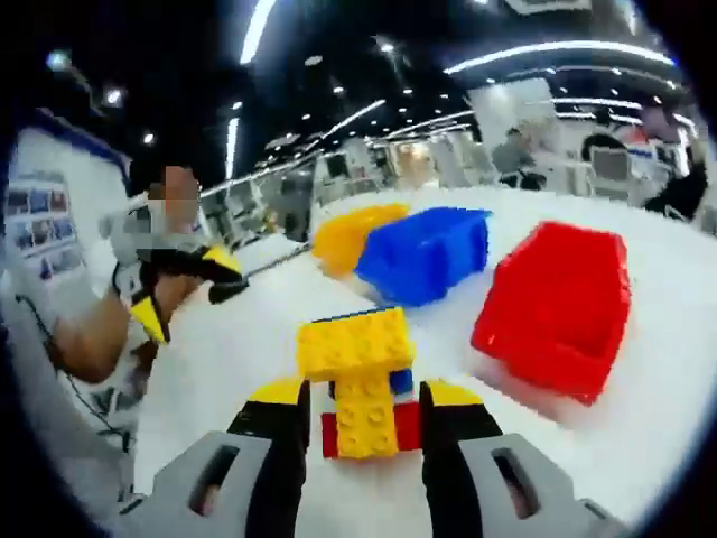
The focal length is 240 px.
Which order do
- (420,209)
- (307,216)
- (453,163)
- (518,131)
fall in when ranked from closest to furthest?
(307,216)
(420,209)
(453,163)
(518,131)

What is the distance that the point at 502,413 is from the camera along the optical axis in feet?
0.418

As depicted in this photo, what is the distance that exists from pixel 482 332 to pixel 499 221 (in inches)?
16.47

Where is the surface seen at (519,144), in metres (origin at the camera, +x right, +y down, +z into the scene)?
(1.783, -1.452, 1.976)

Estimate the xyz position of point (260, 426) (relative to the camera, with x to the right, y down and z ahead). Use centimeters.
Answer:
(-3.5, 5.3, 6.3)

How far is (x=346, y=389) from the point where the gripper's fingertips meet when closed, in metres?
0.025

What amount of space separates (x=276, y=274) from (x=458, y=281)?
1.246 ft

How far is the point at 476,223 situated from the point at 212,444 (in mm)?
325

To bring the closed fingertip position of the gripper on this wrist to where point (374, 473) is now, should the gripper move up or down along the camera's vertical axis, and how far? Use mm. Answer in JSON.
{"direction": "down", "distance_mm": 77}

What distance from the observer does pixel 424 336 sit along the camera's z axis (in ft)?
0.749

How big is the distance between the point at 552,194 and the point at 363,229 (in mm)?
739

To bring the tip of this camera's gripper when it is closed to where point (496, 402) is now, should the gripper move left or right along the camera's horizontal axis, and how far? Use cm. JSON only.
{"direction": "right", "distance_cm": 8.9}

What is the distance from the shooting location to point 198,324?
1.171 feet

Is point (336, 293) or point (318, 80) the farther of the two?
point (318, 80)

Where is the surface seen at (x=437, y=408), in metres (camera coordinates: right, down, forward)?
(0.030, 0.056, 0.082)

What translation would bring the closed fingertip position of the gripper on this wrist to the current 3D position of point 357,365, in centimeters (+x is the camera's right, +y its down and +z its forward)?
(-1.4, -0.6, -1.2)

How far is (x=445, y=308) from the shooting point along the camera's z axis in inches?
10.24

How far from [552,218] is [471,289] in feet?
1.228

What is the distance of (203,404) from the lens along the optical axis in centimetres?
18.0

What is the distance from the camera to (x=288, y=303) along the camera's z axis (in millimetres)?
360

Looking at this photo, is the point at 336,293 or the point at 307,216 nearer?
the point at 336,293

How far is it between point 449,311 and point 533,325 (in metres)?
0.120

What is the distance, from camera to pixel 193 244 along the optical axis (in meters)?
0.199

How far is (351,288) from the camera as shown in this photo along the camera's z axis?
1.183 feet

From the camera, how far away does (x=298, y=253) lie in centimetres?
60.1

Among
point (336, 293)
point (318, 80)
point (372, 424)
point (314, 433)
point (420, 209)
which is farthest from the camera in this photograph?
point (318, 80)
